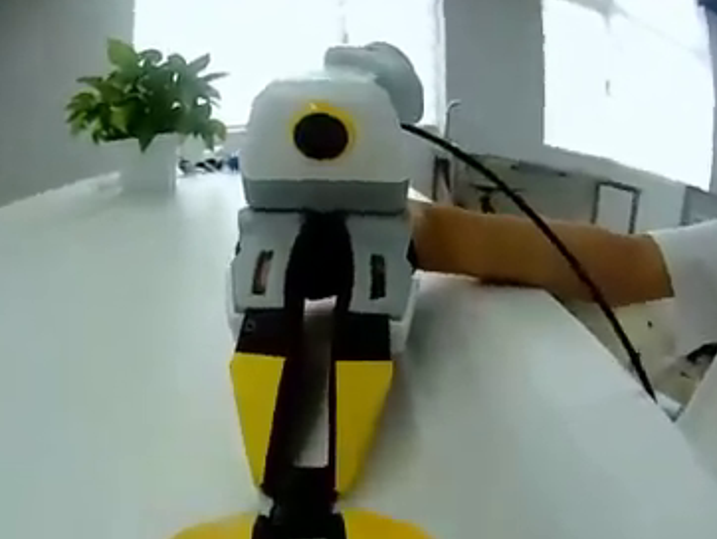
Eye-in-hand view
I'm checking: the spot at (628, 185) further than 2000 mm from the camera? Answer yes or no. yes
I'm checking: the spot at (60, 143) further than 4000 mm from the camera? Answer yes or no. no
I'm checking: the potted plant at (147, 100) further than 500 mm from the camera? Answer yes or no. yes
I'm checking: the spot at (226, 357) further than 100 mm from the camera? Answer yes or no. yes
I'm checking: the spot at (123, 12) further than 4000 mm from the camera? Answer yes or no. no
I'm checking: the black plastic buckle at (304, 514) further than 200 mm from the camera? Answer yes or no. no
